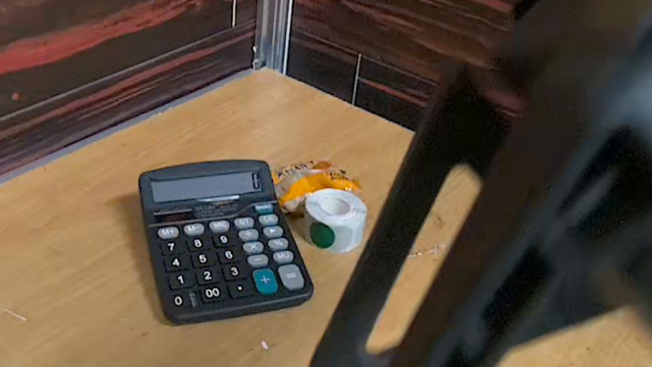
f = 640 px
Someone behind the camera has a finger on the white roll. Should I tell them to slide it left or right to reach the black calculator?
Left
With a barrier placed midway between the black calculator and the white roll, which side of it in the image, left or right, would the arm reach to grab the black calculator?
Left
